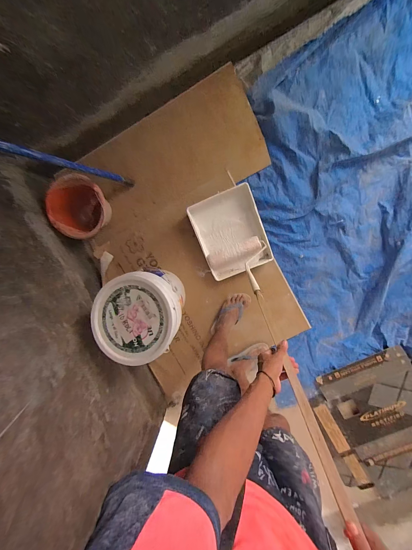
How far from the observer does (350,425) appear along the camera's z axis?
116.1 centimetres

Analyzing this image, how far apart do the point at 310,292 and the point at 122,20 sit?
115.9 cm

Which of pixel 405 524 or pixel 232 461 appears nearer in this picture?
pixel 232 461

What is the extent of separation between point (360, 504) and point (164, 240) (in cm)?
170.1

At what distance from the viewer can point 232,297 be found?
1.103 metres

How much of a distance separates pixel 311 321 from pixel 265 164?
0.758m

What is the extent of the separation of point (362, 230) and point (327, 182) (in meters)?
0.260

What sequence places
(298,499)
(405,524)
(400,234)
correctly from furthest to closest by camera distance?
(405,524) > (400,234) > (298,499)

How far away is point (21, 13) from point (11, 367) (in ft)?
2.799

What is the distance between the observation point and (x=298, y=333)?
3.709ft

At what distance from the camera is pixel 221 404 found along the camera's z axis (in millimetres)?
559

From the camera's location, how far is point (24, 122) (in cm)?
76.7

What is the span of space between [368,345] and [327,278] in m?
0.373

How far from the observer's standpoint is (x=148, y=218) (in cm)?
107.6

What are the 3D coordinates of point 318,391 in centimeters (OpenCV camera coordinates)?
(55.7, 57.8, 115.6)

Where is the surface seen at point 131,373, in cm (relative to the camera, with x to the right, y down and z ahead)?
(-34.4, 45.6, 108.0)

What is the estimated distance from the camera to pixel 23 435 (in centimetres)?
58.7

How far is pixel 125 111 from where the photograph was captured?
0.956 m

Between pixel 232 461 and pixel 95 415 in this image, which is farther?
pixel 95 415

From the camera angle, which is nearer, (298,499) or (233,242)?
(298,499)

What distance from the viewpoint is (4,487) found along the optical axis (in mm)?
512

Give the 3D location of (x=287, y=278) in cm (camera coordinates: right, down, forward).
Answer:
(38.8, 1.9, 110.7)

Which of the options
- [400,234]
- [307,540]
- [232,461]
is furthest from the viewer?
[400,234]
